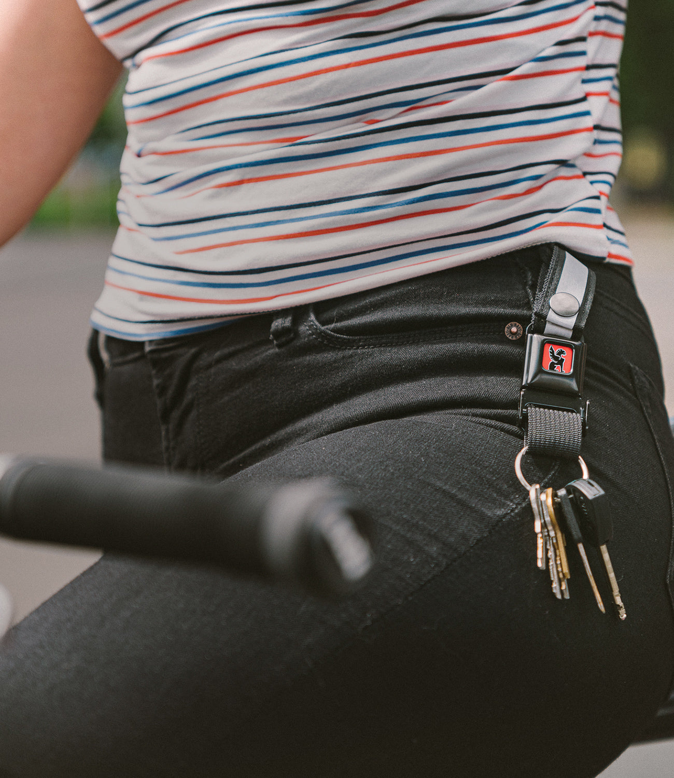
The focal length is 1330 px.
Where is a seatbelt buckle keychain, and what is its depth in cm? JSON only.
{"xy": [558, 416], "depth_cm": 73.6}
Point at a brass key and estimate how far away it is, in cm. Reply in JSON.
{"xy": [552, 554], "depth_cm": 71.1}
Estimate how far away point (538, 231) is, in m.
0.798
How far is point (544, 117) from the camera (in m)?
0.811
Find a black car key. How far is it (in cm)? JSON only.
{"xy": [597, 525], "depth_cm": 70.8}
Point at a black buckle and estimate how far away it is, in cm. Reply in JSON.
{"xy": [553, 376], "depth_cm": 75.2}
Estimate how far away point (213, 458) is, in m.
0.870
